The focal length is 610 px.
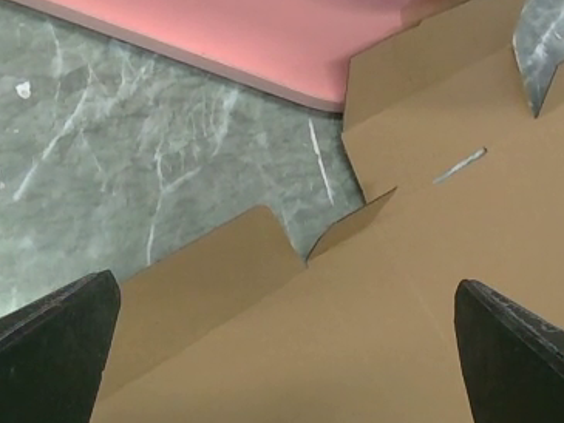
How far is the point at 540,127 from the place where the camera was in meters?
0.49

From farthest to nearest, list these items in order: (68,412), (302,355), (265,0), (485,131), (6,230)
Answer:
(485,131) > (265,0) > (302,355) > (6,230) > (68,412)

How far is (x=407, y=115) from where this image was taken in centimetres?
43.5

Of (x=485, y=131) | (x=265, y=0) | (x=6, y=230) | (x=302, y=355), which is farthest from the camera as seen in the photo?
(x=485, y=131)

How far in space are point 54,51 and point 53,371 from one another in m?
0.31

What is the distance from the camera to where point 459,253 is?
433 millimetres

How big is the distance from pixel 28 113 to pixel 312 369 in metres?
0.23

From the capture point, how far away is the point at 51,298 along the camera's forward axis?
0.415 ft

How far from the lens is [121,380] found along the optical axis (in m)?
0.34

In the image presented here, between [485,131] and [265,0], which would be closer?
[265,0]

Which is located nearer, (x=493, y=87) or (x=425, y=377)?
(x=425, y=377)

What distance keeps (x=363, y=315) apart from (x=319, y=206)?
0.259ft

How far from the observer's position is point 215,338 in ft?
1.20

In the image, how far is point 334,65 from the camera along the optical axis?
0.41m

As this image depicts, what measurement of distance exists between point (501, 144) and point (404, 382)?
20.5cm

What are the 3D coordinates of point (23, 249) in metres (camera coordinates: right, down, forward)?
(-0.145, 0.021, 0.346)

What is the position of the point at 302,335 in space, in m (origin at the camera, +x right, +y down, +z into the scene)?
(0.013, 0.078, 0.381)

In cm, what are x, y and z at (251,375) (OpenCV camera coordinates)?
(-1.8, 9.9, 36.5)

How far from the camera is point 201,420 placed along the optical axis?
350mm

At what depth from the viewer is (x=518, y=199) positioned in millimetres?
463

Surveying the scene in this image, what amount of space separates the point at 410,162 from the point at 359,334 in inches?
5.11

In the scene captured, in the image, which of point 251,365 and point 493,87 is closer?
point 251,365

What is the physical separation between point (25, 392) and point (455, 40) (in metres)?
0.38
